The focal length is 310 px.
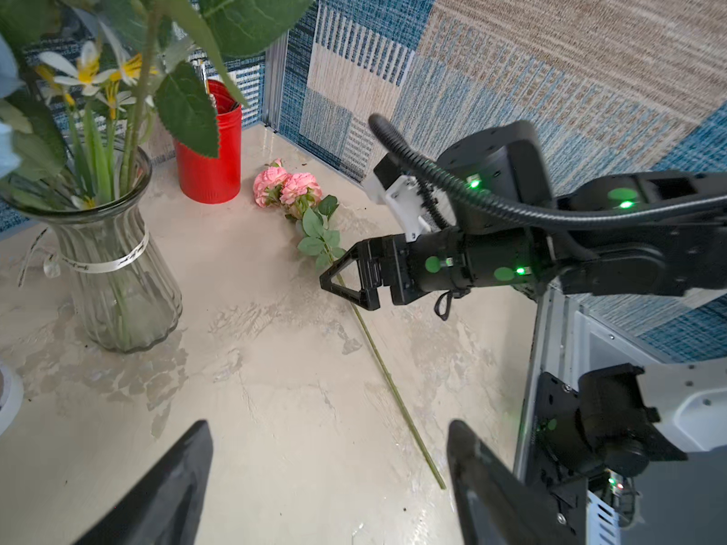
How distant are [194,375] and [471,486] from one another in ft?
1.15

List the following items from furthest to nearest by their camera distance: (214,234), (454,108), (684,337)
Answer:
1. (684,337)
2. (454,108)
3. (214,234)

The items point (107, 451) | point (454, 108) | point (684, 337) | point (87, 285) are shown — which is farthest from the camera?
point (684, 337)

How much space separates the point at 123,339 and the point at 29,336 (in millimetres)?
113

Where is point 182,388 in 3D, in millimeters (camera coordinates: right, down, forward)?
(-208, 125, 332)

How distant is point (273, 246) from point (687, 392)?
502 mm

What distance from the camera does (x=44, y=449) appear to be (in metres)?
0.26

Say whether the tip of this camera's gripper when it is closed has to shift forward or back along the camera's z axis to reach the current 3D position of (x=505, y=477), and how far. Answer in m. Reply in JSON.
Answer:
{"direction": "back", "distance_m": 0.021}

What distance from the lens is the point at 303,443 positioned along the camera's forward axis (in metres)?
0.34

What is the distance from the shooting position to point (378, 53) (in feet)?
1.85

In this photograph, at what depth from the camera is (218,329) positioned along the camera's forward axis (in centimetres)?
38.4

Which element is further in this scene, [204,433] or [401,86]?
[401,86]

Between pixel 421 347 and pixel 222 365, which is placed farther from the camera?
pixel 421 347

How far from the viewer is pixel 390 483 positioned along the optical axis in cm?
35.3

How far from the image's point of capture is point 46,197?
0.589ft

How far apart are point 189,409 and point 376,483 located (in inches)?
8.75

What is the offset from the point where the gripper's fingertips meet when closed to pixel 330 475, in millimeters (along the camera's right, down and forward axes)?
(-28, 160, 241)

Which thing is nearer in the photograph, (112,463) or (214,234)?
(112,463)

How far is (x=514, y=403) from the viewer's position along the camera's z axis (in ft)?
1.55

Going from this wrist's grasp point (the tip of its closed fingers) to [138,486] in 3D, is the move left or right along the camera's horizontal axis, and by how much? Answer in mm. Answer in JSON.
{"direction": "left", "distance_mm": 41}

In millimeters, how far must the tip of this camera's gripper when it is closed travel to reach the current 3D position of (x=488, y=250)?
217

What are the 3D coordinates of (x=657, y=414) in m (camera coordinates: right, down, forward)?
(0.278, 0.126, 0.327)

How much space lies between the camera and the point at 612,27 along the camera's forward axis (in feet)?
1.38

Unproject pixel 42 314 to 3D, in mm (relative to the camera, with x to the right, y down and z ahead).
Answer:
(-381, 47, 322)

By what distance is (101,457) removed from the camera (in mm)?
274

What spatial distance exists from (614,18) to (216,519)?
2.317 feet

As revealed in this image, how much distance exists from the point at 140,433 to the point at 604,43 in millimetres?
714
